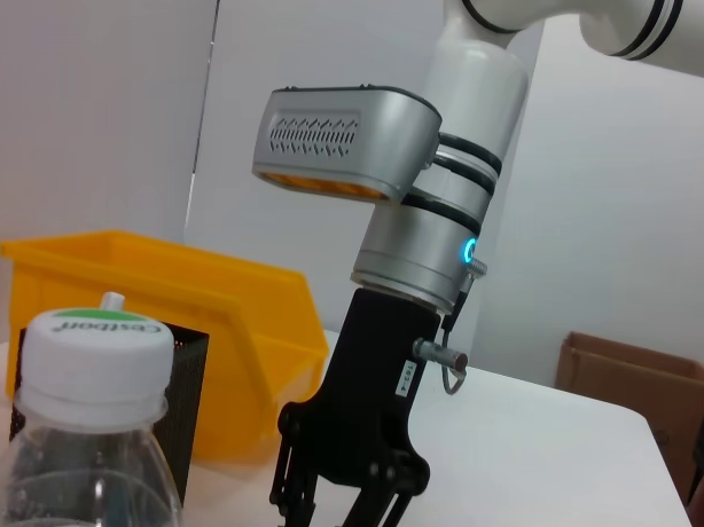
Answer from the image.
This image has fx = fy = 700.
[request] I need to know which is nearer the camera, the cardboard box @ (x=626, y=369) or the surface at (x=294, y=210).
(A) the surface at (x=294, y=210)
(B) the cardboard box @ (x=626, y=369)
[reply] (A)
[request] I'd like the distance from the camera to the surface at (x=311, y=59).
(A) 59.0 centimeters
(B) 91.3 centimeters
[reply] (B)
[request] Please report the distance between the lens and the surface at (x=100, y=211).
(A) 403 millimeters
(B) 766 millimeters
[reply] (B)
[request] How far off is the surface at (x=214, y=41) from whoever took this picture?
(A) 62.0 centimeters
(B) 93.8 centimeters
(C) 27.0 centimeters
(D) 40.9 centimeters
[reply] (B)
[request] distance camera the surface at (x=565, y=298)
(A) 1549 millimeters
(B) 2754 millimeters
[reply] (B)
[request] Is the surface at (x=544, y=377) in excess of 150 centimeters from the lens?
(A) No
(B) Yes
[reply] (B)
